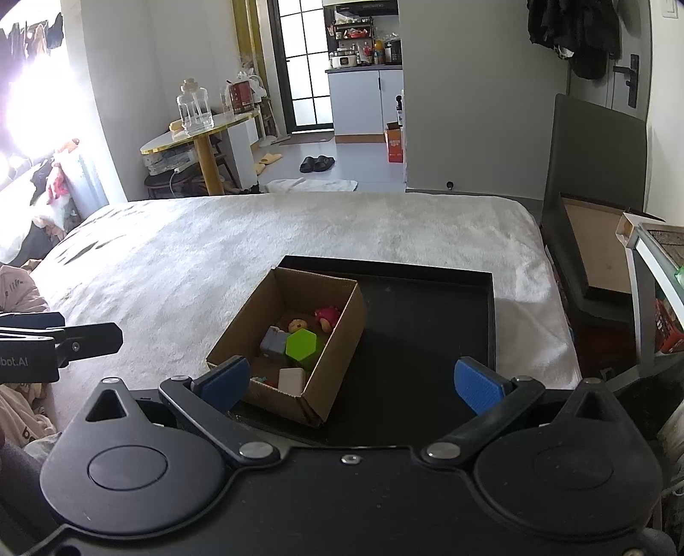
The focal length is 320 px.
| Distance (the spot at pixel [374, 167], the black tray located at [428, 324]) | 79.1 inches |
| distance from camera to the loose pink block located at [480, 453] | not in frame |
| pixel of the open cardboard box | [342, 337] |
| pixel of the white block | [291, 379] |
